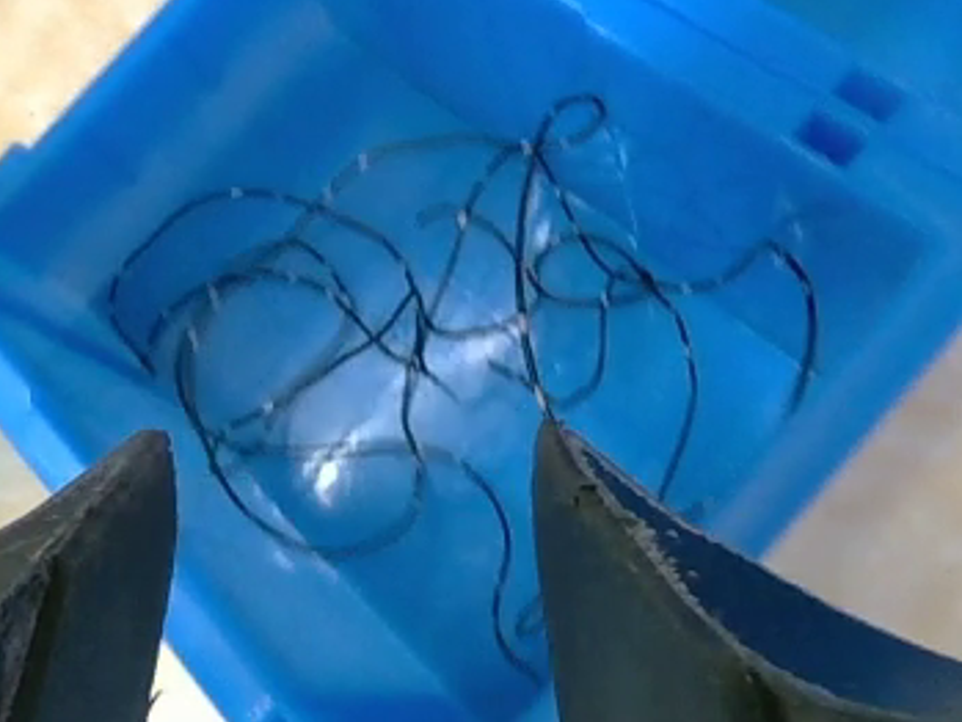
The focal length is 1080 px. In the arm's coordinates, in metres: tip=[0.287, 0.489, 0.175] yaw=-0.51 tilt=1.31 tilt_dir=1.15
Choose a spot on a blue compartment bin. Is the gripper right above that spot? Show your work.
Blue compartment bin: at (379, 78)
Spot straight below the gripper: (540, 610)
Error right in the picture ~ -0.040 m
Error up in the picture ~ 0.167 m
Picture right, in the arm's axes = (cos(yaw), sin(yaw)) = (cos(-0.51), sin(-0.51)) = (0.873, -0.488)
Picture up, in the arm's axes = (-sin(yaw), cos(yaw)) = (0.488, 0.873)
Move = error right * picture right + error up * picture up = -0.040 * (0.873, -0.488) + 0.167 * (0.488, 0.873) = (0.047, 0.165) m
Target = tip + move = (0.287, 0.489) + (0.047, 0.165) = (0.334, 0.654) m
Distance to move = sqrt(0.047**2 + 0.165**2) = 0.172 m
Lined up (within 0.02 m)? 0.172 >= 0.02, so no
